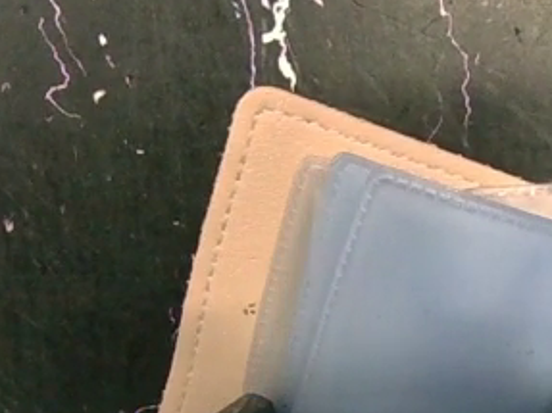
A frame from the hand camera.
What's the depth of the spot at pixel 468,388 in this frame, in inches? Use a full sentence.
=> The range from the camera to the spot at pixel 468,388 is 5.5 in.
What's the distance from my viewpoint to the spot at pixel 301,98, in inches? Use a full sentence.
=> In this image, the depth of the spot at pixel 301,98 is roughly 5.8 in.
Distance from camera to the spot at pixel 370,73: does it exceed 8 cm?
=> Yes
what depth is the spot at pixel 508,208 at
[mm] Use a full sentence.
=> Measured from the camera, the spot at pixel 508,208 is 137 mm away.
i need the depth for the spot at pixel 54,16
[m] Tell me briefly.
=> The depth of the spot at pixel 54,16 is 0.156 m.
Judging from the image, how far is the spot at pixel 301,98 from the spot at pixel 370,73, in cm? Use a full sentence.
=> The estimated distance from the spot at pixel 370,73 to the spot at pixel 301,98 is 1.3 cm.
